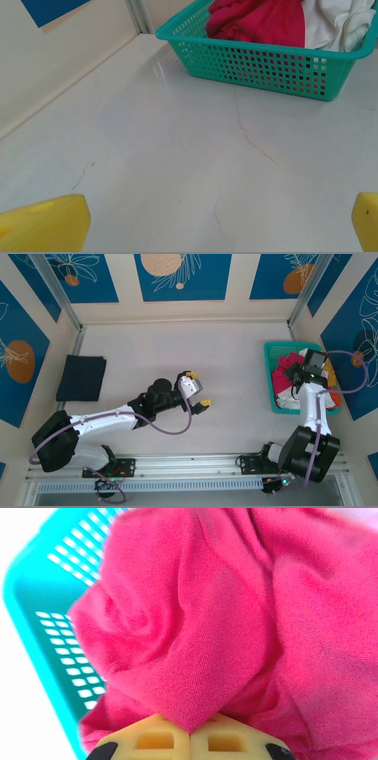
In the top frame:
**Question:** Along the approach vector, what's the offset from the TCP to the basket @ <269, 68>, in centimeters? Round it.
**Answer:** 33 cm

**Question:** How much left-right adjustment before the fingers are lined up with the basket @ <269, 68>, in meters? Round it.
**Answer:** 0.08 m to the right

